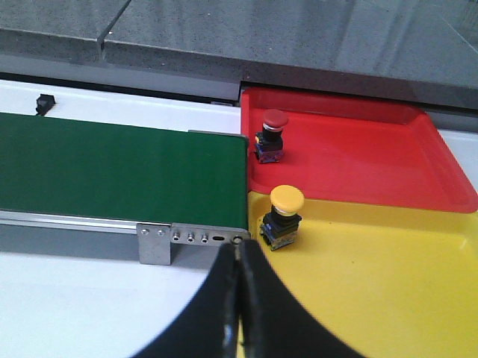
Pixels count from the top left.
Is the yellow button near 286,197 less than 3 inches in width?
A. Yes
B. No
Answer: A.
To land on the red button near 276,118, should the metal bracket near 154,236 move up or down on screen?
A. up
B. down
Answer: A.
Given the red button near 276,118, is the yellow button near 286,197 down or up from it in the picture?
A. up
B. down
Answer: B.
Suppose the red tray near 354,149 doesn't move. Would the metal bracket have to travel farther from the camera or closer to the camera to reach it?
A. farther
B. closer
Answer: A.
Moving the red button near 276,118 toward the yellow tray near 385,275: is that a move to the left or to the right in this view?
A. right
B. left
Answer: A.
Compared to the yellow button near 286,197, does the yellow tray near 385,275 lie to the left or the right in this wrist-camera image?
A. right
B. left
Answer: A.
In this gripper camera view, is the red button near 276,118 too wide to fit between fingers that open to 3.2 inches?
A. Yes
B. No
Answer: B.
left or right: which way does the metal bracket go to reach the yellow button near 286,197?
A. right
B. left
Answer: A.
